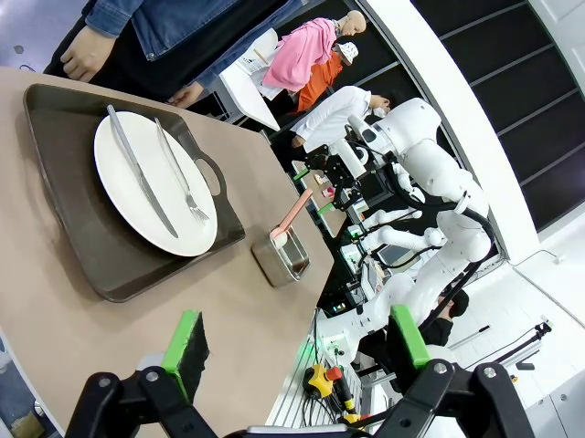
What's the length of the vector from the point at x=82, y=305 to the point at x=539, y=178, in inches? about 216.6in
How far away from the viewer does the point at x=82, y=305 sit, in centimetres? about 27.8cm
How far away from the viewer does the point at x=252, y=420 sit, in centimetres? about 41.1cm
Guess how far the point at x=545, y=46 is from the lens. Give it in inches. about 136.2in
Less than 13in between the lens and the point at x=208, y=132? no
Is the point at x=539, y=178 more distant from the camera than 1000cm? no
